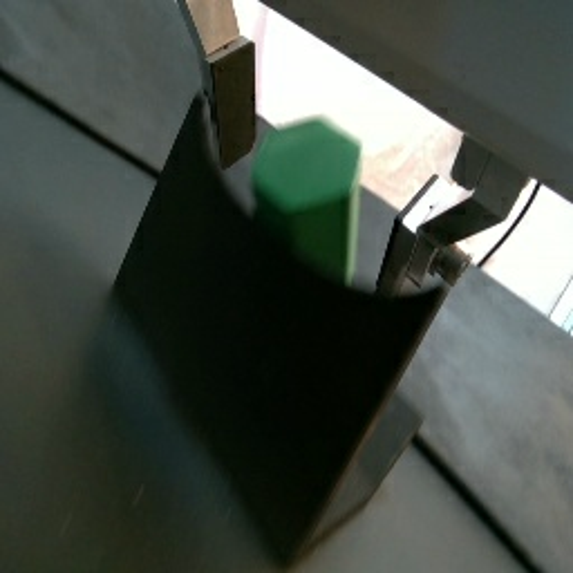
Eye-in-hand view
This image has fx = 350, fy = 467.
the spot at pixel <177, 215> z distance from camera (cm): 14.6
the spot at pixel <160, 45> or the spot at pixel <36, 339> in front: spot at pixel <36, 339>
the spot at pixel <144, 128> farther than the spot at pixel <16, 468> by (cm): 34.4
